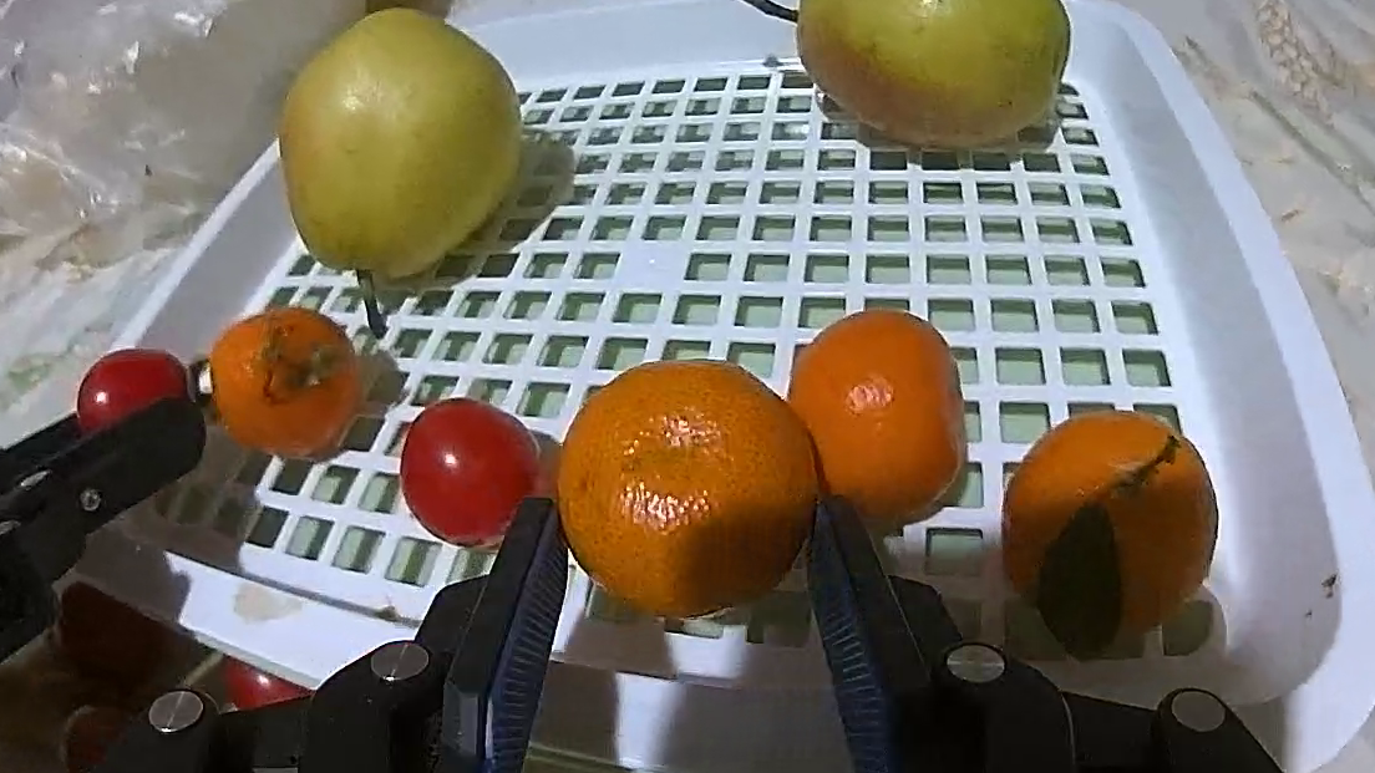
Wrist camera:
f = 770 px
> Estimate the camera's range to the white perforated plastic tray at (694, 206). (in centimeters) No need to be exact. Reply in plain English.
The distance from the camera to the white perforated plastic tray at (694, 206) is 22cm.
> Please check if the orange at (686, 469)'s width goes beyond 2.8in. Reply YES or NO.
NO
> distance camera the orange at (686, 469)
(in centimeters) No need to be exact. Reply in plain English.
Seen from the camera, the orange at (686, 469) lies at a depth of 11cm.
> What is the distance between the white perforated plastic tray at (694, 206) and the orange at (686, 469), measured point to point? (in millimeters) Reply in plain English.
The Euclidean distance from the white perforated plastic tray at (694, 206) to the orange at (686, 469) measures 126mm.
